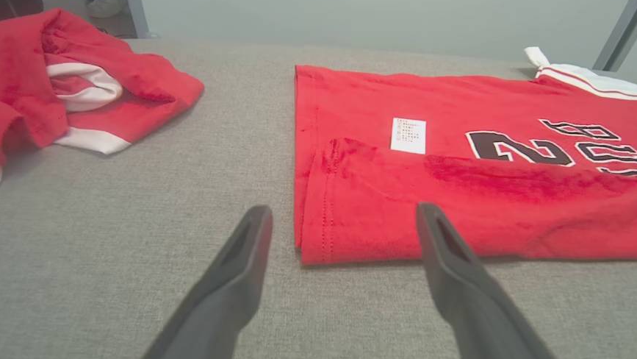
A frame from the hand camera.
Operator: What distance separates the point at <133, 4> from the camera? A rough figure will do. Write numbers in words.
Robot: thirty inches
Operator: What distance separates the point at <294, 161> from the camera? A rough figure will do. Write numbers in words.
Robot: ten inches
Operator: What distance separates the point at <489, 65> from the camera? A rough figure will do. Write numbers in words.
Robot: seventeen inches
